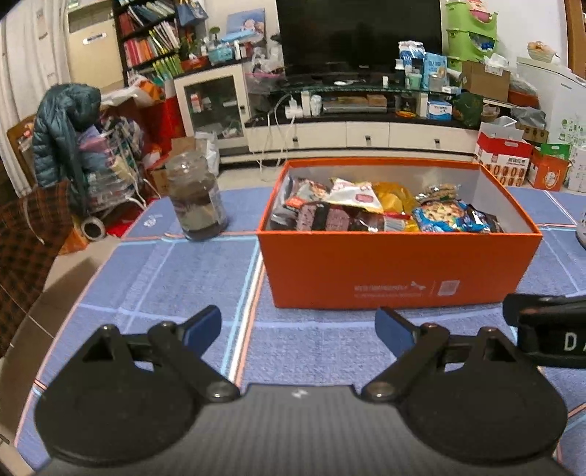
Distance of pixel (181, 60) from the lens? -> About 1.45 m
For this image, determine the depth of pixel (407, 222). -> About 0.28 m
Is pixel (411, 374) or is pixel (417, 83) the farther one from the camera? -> Pixel (417, 83)
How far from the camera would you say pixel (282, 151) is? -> About 1.51 m
